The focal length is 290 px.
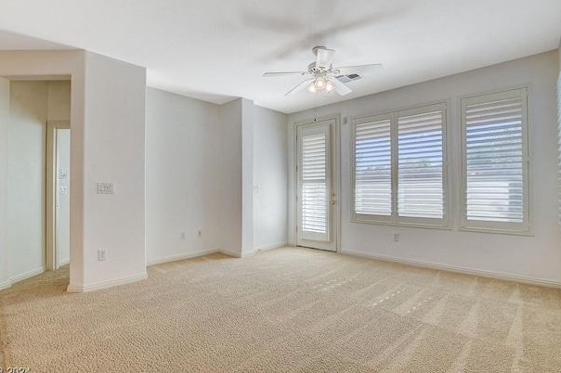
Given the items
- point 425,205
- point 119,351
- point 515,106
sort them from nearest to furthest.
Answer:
point 119,351, point 515,106, point 425,205

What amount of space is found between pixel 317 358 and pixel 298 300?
104 centimetres

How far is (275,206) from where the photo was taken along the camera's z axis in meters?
5.81

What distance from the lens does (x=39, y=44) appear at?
3042 millimetres

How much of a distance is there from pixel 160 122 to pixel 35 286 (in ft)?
8.80

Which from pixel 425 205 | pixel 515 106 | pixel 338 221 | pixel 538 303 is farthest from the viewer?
pixel 338 221

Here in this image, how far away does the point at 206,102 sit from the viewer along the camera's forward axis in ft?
17.0

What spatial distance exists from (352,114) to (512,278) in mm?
3263

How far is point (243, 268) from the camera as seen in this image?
423cm

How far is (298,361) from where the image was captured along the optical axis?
1944 mm

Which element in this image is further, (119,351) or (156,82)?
(156,82)

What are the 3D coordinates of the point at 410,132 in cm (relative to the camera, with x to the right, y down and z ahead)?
(200, -83, 444)

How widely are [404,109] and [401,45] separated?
1506 mm

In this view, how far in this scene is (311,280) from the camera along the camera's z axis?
3667 mm

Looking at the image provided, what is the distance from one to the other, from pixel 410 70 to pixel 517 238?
2.50 metres

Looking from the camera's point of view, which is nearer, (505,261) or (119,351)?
(119,351)

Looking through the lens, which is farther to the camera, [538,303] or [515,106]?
[515,106]

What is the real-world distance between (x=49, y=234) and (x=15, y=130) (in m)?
1.47

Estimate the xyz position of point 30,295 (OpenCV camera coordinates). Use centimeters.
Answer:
(-270, 118, 305)

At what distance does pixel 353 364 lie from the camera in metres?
1.92

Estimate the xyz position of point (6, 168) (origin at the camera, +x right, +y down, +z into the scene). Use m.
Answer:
(-3.25, -0.21, 3.35)

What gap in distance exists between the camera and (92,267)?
10.6 ft

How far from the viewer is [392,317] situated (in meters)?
2.61
